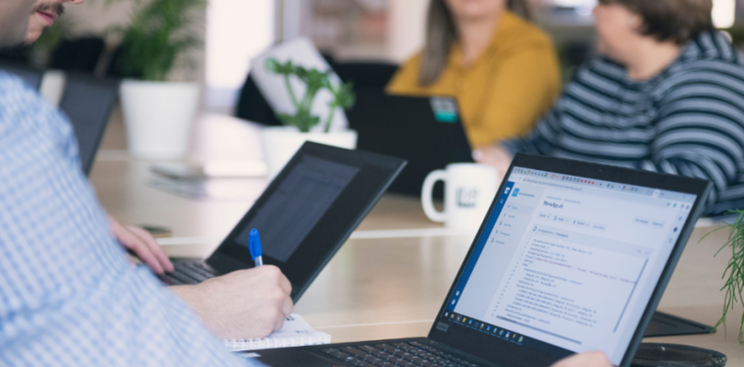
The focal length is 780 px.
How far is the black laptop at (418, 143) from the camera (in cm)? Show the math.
Opposite edges: (357, 146), (470, 147)
Actual span ≈ 25.5 cm
Span in the image = √((470 - 357)² + (147 - 146)²) = 113 px
Depth = focal length × actual span / span in the image = 780 × 25.5 / 113 = 176.0 cm
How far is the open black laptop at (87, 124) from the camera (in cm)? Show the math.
Opposite edges: (114, 80), (85, 174)
Actual span ≈ 22.7 cm
Span in the image = √((114 - 85)² + (174 - 80)²) = 98 px
Depth = focal length × actual span / span in the image = 780 × 22.7 / 98 = 180.7 cm
